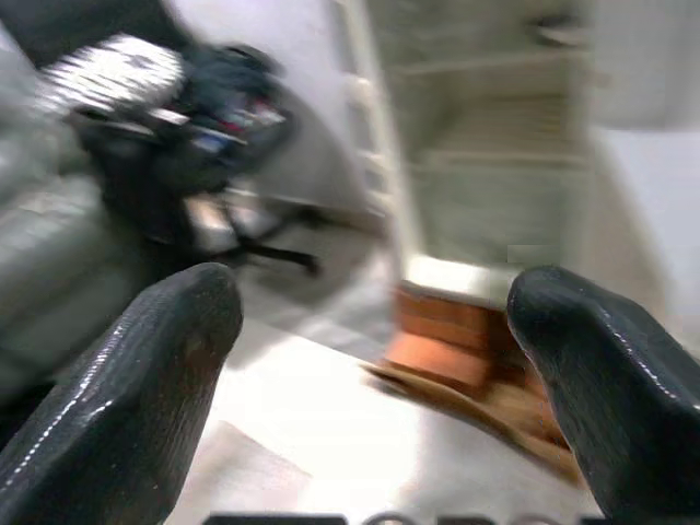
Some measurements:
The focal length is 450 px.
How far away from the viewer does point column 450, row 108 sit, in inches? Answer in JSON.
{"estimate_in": 36.2}

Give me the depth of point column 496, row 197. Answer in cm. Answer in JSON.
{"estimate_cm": 80.4}

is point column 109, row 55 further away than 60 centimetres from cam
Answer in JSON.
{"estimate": true}

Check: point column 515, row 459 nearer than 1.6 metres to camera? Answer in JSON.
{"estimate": true}

